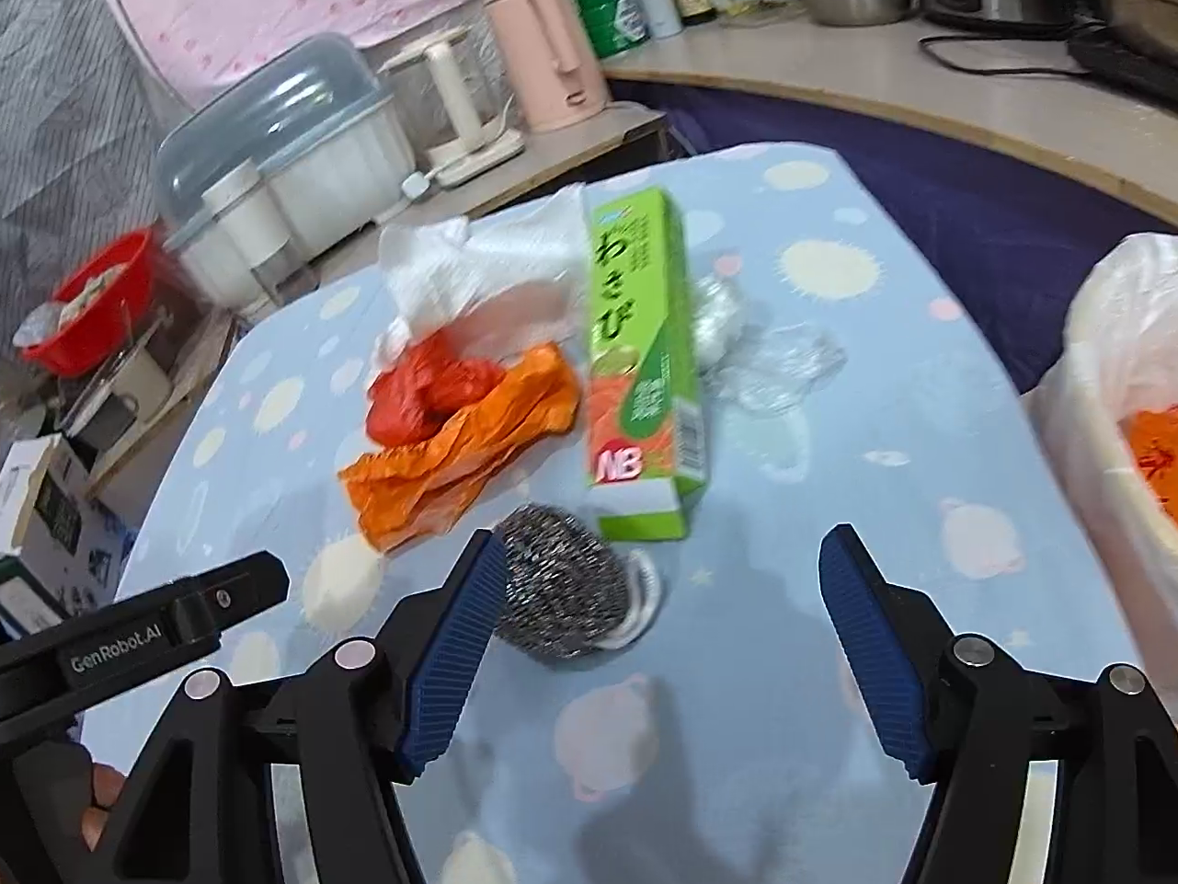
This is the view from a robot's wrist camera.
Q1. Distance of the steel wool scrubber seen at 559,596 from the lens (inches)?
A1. 7.2 inches

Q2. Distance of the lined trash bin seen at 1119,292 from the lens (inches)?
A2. 9.2 inches

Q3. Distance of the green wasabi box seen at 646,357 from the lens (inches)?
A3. 9.6 inches

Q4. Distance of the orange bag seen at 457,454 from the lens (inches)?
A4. 10.7 inches

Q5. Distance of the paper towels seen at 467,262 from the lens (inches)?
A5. 11.3 inches

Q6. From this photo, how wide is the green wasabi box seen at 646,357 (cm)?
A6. 4.8 centimeters

